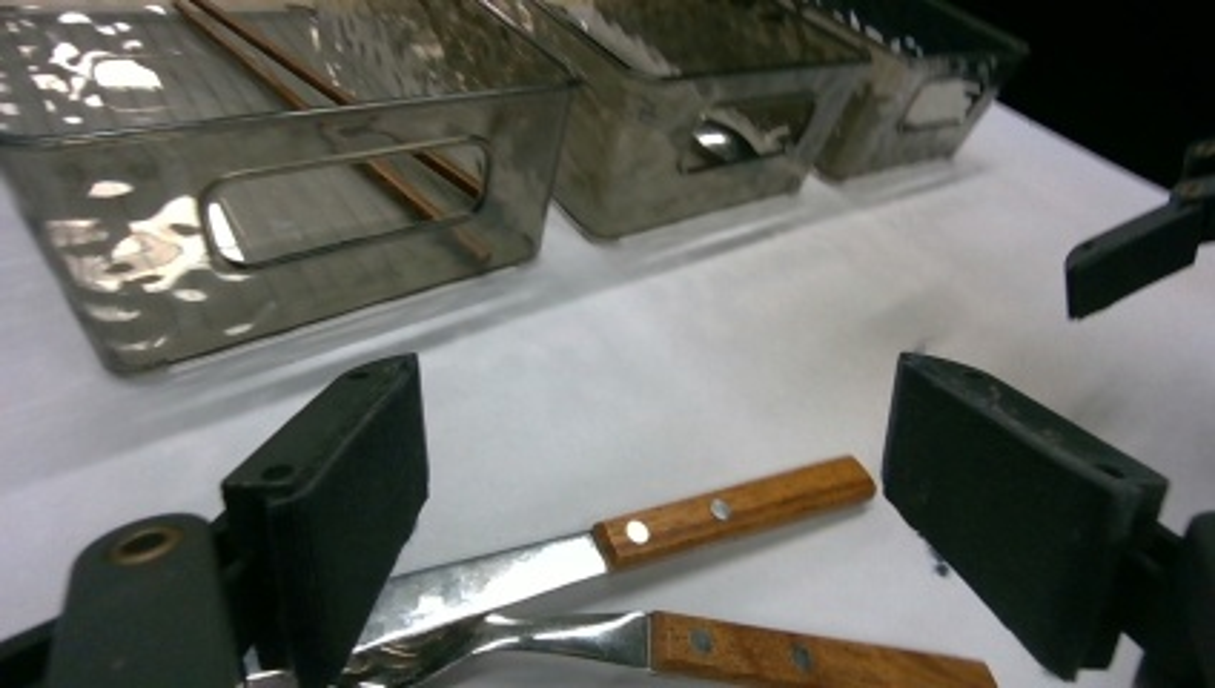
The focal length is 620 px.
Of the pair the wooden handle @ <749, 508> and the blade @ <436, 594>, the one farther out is the wooden handle.
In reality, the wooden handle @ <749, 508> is 0.5 in wide.
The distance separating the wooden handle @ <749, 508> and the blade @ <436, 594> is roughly 3.5 in.
